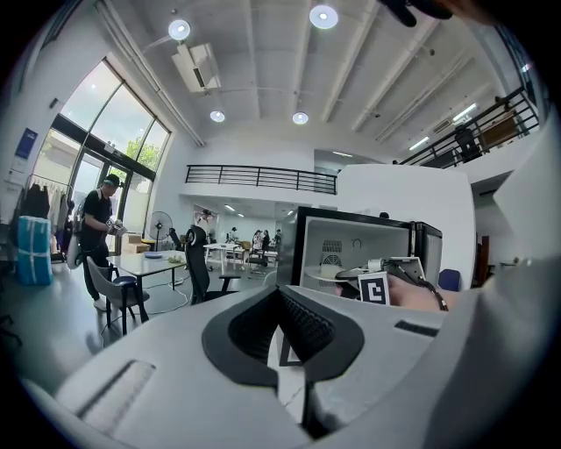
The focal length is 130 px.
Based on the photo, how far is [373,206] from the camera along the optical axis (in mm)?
2625

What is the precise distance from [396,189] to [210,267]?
4681 millimetres

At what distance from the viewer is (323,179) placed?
4.736 m

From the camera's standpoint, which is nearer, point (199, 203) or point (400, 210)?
point (400, 210)

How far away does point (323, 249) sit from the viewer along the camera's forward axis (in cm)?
51.9

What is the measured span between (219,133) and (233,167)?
170.1cm

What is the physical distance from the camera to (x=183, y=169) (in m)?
4.130

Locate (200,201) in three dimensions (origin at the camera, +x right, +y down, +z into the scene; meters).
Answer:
(-3.200, -0.855, 4.857)

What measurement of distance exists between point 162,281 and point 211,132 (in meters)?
5.411

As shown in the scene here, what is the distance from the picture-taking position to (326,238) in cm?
52.4

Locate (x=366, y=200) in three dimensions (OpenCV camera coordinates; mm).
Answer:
(2136, -539, 2876)

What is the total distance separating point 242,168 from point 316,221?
15.835 feet

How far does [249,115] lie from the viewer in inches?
167.40

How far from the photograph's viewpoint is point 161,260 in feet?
3.646

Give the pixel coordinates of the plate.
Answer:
[329, 274]

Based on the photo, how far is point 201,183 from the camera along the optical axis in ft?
14.336

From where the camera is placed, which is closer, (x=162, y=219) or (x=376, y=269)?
(x=376, y=269)

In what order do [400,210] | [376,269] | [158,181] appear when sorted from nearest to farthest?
1. [376,269]
2. [400,210]
3. [158,181]
